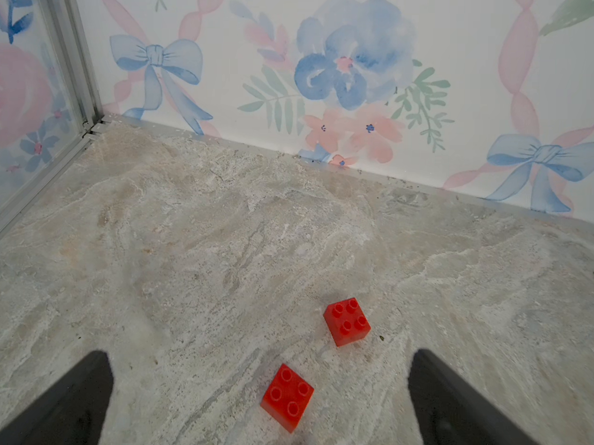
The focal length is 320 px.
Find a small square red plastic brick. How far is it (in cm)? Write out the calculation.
Location: (288, 394)
Opposite edges: (268, 387), (305, 408)
Span in pixels = sqrt((305 - 268)^2 + (408 - 387)^2) = 43 px
Physical span ≈ 3.2 cm
Depth = focal length * physical span / span in pixels = 320 * 3.2 / 43 = 23.8 cm
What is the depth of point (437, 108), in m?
0.43
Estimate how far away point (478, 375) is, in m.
0.30
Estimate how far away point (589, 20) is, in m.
0.34
